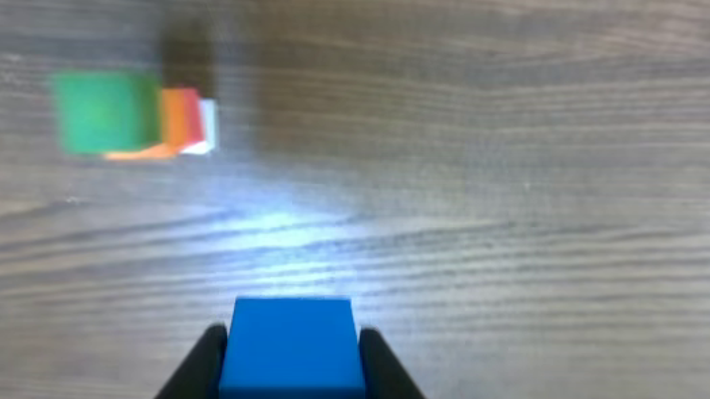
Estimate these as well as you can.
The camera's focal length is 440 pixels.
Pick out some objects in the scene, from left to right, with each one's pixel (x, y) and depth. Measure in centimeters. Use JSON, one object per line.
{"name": "orange block", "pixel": [176, 115], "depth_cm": 18.5}
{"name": "white block", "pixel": [207, 106], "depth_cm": 22.7}

